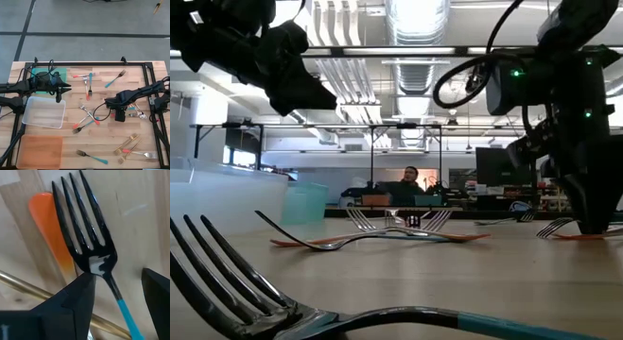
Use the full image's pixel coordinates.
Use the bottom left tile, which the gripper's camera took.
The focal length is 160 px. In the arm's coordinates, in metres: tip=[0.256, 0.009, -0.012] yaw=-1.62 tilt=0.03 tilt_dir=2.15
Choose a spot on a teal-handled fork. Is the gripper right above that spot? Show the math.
Teal-handled fork: at (107, 256)
Spot straight below the gripper: (122, 276)
Gap right in the picture ≈ -0.010 m
Gap up in the picture ≈ 0.018 m
Picture right, in the arm's axes = (cos(yaw), sin(yaw)) = (cos(-1.62), sin(-1.62)) = (-0.049, -0.999)
Picture up, in the arm's axes = (-sin(yaw), cos(yaw)) = (0.999, -0.049)
Move = gap right × picture right + gap up × picture up = -0.010 × (-0.049, -0.999) + 0.018 × (0.999, -0.049) = (0.018, 0.009) m
New position = tip + move = (0.256, 0.009) + (0.018, 0.009) = (0.274, 0.018) m
Length of the move = √(0.018² + 0.009²) = 0.02012 m
Lined up (within 0.02 m)? 0.02012 ≥ 0.02, so no
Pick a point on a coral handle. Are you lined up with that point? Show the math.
Coral handle: at (52, 230)
Spot straight below the gripper: (122, 276)
Gap right in the picture ≈ -0.042 m
Gap up in the picture ≈ 0.033 m
Picture right, in the arm's axes = (cos(yaw), sin(yaw)) = (cos(-1.62), sin(-1.62)) = (-0.049, -0.999)
Picture up, in the arm's axes = (-sin(yaw), cos(yaw)) = (0.999, -0.049)
Move = gap right × picture right + gap up × picture up = -0.042 × (-0.049, -0.999) + 0.033 × (0.999, -0.049) = (0.035, 0.040) m
New position = tip + move = (0.256, 0.009) + (0.035, 0.040) = (0.291, 0.049) m
Length of the move = √(0.035² + 0.040²) = 0.053 m
Lined up (within 0.02 m)? 0.053 ≥ 0.02, so no
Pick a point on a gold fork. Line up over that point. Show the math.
Gold fork: at (3, 277)
Spot straight below the gripper: (122, 276)
Gap right in the picture ≈ -0.078 m
Gap up in the picture ≈ 0.000 m
Picture right, in the arm's axes = (cos(yaw), sin(yaw)) = (cos(-1.62), sin(-1.62)) = (-0.049, -0.999)
Picture up, in the arm's axes = (-sin(yaw), cos(yaw)) = (0.999, -0.049)
Move = gap right × picture right + gap up × picture up = -0.078 × (-0.049, -0.999) + 0.000 × (0.999, -0.049) = (0.004, 0.078) m
New position = tip + move = (0.256, 0.009) + (0.004, 0.078) = (0.260, 0.087) m
Length of the move = √(0.004² + 0.078²) = 0.078 m
Lined up before moving (within 0.02 m)? 0.078 ≥ 0.02, so no
